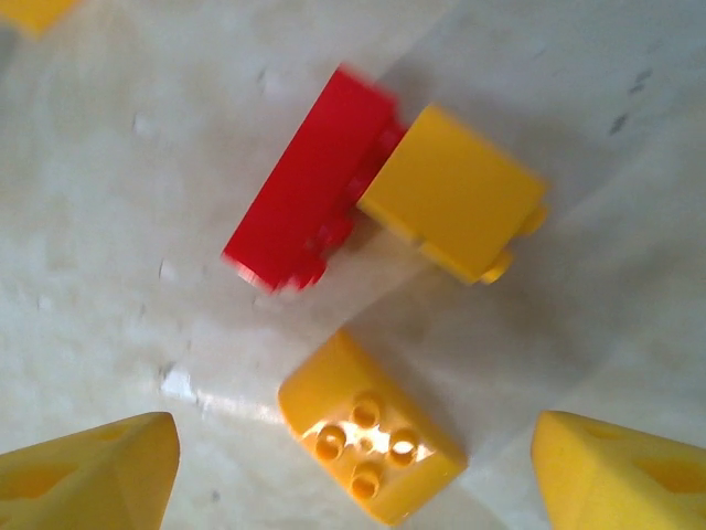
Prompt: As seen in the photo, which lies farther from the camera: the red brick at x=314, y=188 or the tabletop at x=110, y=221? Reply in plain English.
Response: Of the red brick at x=314, y=188 and the tabletop at x=110, y=221, the more distant from the viewpoint is the tabletop.

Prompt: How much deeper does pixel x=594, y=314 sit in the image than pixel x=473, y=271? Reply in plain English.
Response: How much farther pixel x=594, y=314 is than pixel x=473, y=271 from the camera: 2.6 cm.

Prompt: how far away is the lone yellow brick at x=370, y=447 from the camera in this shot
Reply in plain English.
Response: The lone yellow brick at x=370, y=447 sits 13.3 cm from the camera.

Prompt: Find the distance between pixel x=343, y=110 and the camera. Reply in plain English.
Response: From the viewpoint of this photo, pixel x=343, y=110 is 11.8 cm away.

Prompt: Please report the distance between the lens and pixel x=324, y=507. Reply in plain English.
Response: The range from the camera to pixel x=324, y=507 is 15.8 cm.

